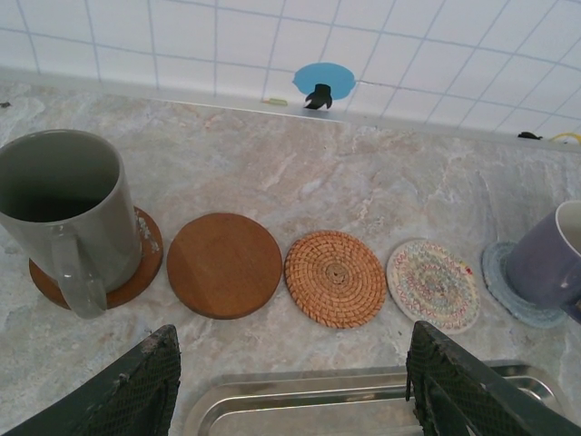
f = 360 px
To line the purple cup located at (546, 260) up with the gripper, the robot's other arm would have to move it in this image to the left.
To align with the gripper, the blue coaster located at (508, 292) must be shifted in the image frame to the left.
